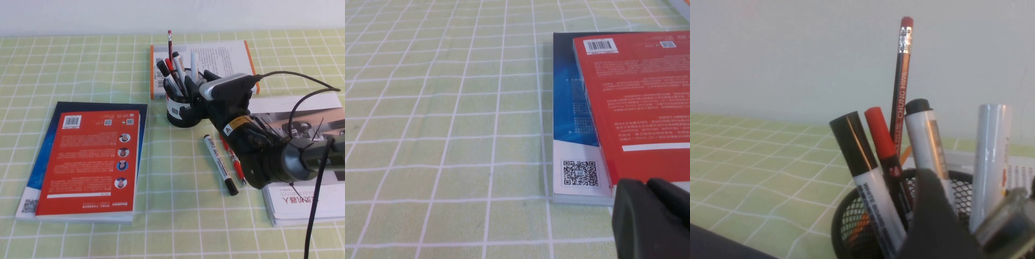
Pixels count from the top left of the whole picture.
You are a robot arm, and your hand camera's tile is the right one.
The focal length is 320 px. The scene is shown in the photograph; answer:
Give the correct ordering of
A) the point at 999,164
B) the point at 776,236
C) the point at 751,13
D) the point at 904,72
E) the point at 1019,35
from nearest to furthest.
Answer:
the point at 999,164
the point at 904,72
the point at 776,236
the point at 1019,35
the point at 751,13

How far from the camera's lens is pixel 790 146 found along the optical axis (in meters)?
0.488

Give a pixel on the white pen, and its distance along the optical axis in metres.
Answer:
[990, 162], 0.152 metres

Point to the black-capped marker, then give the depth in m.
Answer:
(925, 141), 0.170 m

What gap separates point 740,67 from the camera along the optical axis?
2.001ft

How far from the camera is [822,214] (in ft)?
1.051

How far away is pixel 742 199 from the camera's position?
0.362 meters

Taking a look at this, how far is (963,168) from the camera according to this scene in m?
0.348

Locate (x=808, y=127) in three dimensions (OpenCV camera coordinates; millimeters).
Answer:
(-86, -10, 560)

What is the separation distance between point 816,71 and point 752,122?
17.2cm

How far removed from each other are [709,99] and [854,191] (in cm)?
60.2

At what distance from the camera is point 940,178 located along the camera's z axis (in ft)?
0.549

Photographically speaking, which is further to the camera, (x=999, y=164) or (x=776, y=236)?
(x=776, y=236)

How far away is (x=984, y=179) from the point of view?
0.499 ft

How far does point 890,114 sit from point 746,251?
308 mm

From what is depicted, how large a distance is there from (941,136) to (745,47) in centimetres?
37.6

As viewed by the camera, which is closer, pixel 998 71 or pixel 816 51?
pixel 998 71

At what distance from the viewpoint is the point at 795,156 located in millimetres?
455

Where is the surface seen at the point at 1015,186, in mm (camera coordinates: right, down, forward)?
(147, 50, 307)
